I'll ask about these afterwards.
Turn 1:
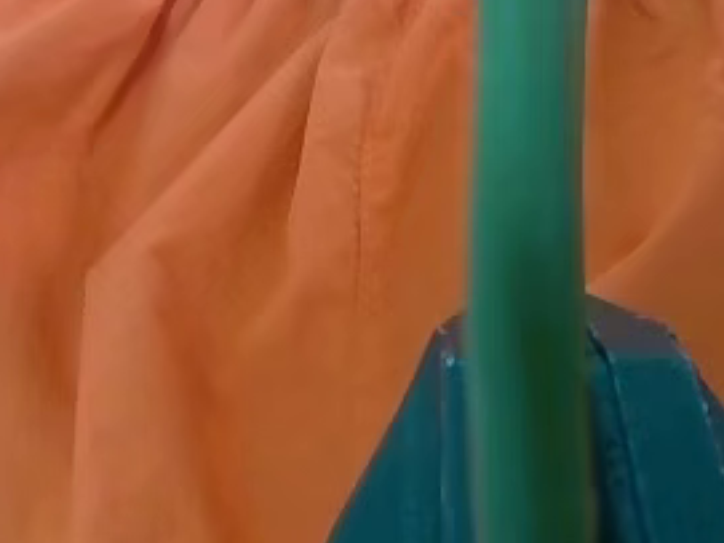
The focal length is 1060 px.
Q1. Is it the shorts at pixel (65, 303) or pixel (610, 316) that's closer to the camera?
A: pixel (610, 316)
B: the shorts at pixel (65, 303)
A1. A

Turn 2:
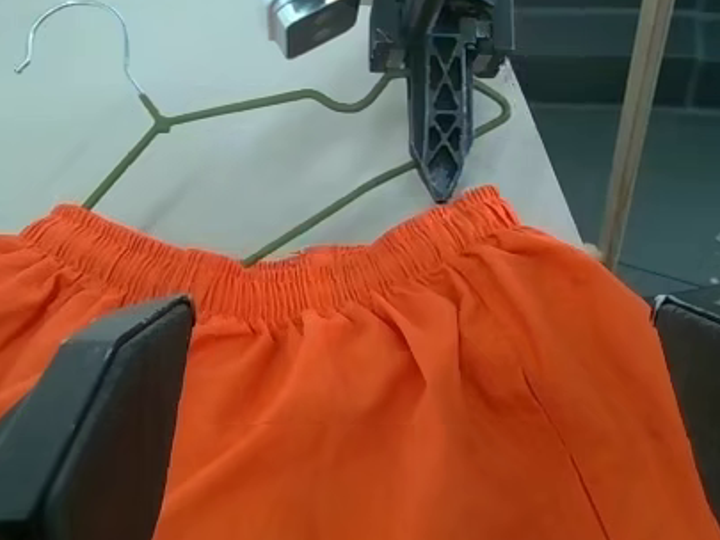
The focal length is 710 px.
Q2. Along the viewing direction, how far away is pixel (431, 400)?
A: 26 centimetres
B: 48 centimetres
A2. A

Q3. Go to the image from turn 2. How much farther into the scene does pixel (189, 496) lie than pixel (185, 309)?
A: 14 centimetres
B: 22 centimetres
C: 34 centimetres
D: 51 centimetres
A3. A

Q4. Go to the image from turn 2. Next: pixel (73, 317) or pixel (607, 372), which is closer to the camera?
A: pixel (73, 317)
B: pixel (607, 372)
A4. B

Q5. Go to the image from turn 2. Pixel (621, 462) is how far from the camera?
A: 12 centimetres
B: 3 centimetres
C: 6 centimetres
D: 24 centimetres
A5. D

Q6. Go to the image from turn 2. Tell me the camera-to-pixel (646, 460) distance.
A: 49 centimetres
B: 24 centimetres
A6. B

